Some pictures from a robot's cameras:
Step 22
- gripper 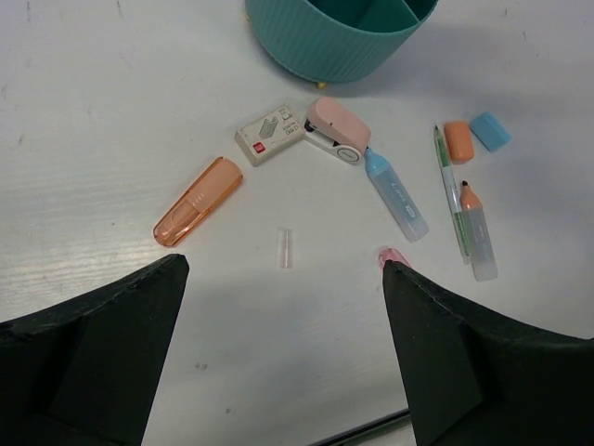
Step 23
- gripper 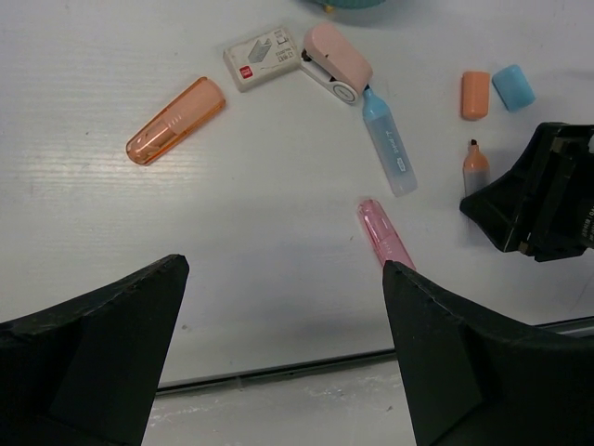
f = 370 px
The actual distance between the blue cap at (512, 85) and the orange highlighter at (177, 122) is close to 30.8 cm.
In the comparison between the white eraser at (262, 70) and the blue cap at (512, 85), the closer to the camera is the white eraser.
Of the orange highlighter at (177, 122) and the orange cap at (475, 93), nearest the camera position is the orange highlighter.
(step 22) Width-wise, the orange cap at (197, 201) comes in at 2.5 cm.
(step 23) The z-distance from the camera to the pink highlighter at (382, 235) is 32.5 cm.
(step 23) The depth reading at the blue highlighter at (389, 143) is 31.7 cm.
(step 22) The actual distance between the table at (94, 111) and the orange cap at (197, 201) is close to 10.5 cm.
